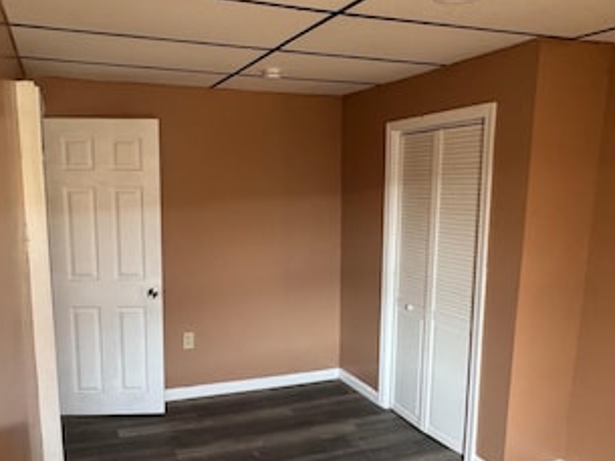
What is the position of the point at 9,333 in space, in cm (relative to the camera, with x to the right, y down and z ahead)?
(-92, 32, 153)

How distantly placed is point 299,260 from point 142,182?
137 centimetres

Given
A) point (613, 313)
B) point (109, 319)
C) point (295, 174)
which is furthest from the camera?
point (295, 174)

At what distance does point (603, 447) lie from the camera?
2.89 meters

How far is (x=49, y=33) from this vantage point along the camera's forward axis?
2.30 metres

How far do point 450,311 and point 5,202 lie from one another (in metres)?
2.48

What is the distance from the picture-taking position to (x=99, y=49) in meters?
2.60

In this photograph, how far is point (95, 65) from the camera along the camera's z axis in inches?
117

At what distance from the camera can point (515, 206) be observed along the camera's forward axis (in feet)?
9.17

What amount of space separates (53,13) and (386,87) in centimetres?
227

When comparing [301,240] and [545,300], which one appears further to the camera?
[301,240]

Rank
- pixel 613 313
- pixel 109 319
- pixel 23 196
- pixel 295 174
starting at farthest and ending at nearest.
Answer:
1. pixel 295 174
2. pixel 109 319
3. pixel 613 313
4. pixel 23 196

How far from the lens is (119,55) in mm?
2738

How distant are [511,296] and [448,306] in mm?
492

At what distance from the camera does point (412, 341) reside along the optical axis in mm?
3591

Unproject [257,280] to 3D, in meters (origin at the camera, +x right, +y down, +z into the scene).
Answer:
(-0.40, 0.38, 3.99)

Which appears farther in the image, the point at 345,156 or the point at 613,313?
the point at 345,156

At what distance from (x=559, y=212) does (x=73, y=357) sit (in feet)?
9.57

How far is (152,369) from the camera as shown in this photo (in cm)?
347

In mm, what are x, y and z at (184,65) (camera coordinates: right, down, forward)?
(-699, -903, 3010)

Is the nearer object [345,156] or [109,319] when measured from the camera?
[109,319]

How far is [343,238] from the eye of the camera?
4263 mm

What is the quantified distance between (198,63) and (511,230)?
182 cm
